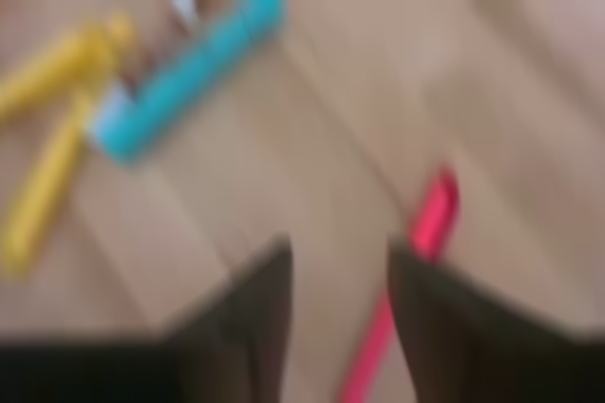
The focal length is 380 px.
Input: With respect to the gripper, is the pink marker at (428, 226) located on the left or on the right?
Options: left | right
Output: right
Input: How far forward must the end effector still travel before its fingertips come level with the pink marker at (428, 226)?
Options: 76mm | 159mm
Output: 76mm
